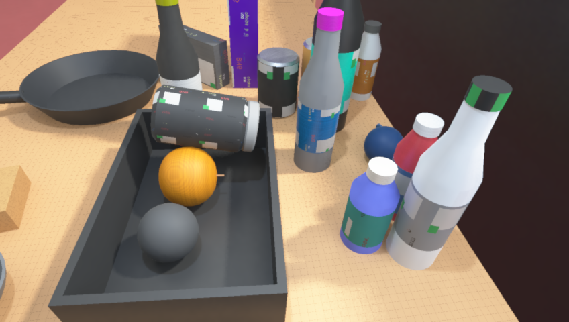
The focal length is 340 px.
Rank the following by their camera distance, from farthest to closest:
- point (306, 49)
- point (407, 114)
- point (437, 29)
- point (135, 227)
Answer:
point (407, 114) → point (437, 29) → point (306, 49) → point (135, 227)

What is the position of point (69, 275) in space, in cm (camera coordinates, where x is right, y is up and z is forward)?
(-19.2, -10.2, 30.0)

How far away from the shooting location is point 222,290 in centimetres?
29.6

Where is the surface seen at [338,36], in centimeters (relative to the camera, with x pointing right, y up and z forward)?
(6.5, 14.9, 40.4)

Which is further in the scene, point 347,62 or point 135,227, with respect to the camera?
point 347,62

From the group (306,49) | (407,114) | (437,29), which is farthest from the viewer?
(407,114)

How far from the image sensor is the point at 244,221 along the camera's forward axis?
444 millimetres

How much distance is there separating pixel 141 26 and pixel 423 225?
92.2 cm

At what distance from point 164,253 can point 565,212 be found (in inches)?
23.16

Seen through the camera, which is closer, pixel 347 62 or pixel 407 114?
pixel 347 62

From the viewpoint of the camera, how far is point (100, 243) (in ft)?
1.170

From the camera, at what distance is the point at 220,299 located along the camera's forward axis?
0.965 ft

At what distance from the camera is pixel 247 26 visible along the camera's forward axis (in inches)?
24.68

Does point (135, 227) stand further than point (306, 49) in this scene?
No

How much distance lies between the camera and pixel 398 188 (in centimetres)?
42.2

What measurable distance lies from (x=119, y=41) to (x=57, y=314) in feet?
2.479

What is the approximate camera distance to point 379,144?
50.4 cm

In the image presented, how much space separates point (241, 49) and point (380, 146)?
33.6 centimetres

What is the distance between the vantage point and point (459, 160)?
0.302m

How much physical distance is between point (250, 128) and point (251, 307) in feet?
0.698

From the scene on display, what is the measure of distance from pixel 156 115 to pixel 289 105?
273 millimetres

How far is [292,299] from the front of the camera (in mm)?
369

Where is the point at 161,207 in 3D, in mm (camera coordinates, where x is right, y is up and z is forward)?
(-136, -52, 372)
